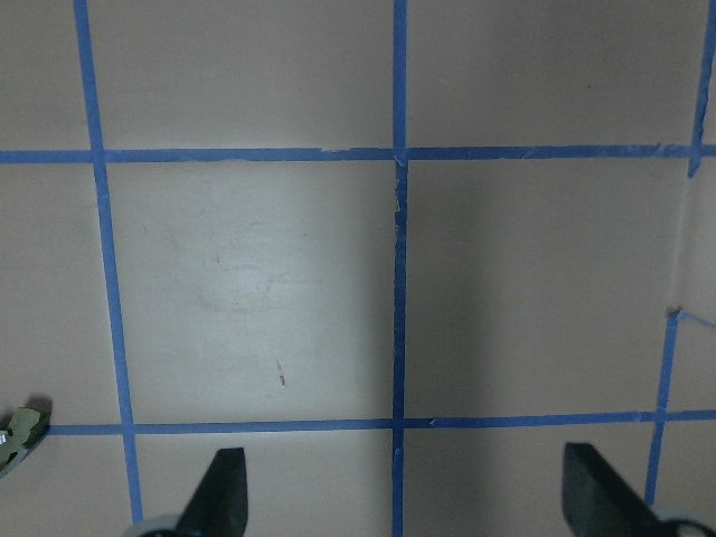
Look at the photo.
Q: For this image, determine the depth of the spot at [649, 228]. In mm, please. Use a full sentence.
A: Along the camera's viewing axis, the spot at [649, 228] is 437 millimeters out.
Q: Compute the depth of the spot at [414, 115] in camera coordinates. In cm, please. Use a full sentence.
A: From the lens, the spot at [414, 115] is about 41.1 centimeters away.
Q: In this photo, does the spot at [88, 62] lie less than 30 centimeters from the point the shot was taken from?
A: No.
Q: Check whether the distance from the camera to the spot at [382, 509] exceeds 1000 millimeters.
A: No.
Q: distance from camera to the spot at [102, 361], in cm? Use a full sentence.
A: The spot at [102, 361] is at a depth of 44.8 centimeters.
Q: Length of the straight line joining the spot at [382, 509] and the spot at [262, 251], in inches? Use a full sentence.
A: A straight line from the spot at [382, 509] to the spot at [262, 251] would be 10.6 inches long.
